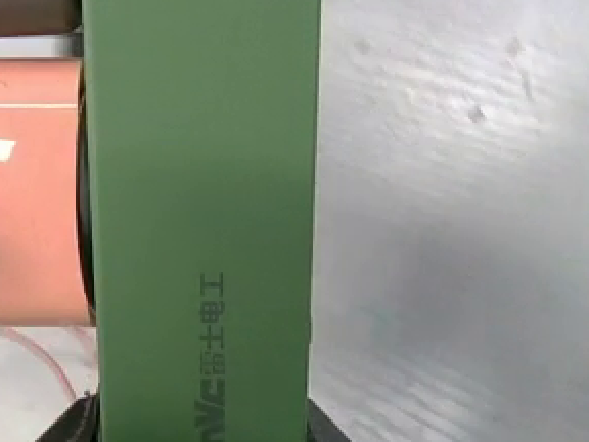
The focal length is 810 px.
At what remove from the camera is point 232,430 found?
105mm

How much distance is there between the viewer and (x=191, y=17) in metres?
0.09

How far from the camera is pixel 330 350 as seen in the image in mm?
237

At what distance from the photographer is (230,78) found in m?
0.10

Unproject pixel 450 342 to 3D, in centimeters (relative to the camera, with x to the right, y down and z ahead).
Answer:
(4.1, 3.3, 21.8)

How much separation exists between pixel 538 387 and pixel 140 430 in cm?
13.1

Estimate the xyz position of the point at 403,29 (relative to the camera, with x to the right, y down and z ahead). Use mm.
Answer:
(30, -53, 238)

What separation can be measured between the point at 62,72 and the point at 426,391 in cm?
14.3

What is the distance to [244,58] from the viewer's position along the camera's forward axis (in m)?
0.10

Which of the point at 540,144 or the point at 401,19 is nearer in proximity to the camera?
the point at 540,144

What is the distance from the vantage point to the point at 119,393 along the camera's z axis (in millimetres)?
102

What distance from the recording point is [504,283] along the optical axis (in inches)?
8.37

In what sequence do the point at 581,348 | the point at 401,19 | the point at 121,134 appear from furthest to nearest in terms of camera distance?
the point at 401,19
the point at 581,348
the point at 121,134

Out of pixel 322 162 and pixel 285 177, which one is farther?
pixel 322 162

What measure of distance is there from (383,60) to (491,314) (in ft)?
0.26

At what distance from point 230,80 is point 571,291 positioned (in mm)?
136

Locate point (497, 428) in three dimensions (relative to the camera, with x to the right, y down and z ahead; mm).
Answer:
(52, 53, 208)

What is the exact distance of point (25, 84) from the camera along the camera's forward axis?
0.367 feet

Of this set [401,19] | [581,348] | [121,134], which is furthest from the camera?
[401,19]

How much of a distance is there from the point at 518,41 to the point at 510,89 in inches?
0.47

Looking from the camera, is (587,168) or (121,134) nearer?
(121,134)

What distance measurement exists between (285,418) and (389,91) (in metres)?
0.15

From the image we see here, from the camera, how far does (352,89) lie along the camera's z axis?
0.24 m
